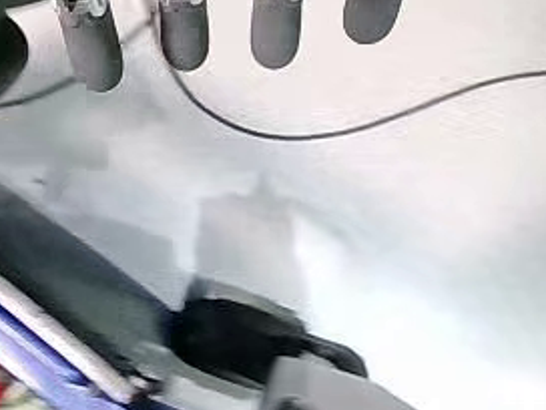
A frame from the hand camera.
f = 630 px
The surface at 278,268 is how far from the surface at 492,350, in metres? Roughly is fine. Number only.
0.22

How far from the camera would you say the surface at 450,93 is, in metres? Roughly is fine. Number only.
0.66

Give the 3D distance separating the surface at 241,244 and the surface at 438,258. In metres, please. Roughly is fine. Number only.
0.19

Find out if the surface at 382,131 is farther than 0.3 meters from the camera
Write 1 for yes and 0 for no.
1

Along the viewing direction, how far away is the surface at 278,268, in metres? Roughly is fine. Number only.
0.63

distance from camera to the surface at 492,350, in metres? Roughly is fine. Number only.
0.63

